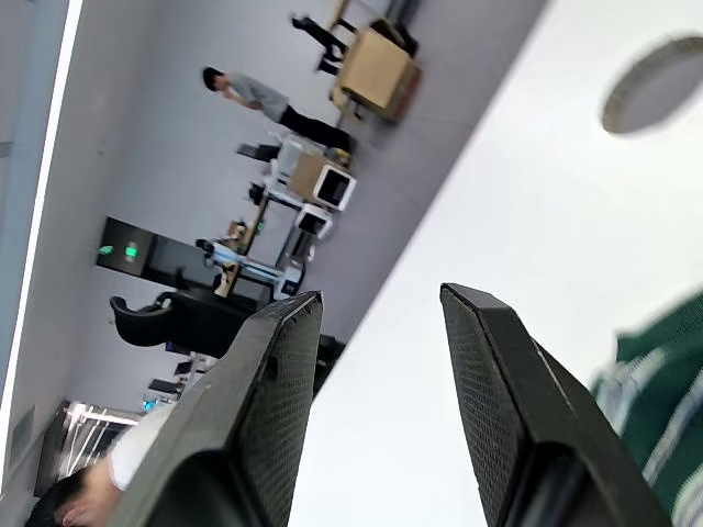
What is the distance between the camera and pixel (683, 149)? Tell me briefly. 20.7 cm, roughly.
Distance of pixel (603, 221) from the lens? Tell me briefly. That's 23.8 cm.
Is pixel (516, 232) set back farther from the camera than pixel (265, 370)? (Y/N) Y
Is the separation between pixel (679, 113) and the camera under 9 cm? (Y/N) N
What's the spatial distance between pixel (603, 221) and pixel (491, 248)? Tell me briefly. ~9.8 cm
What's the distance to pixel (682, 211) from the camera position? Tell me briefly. It's about 19.8 cm away.
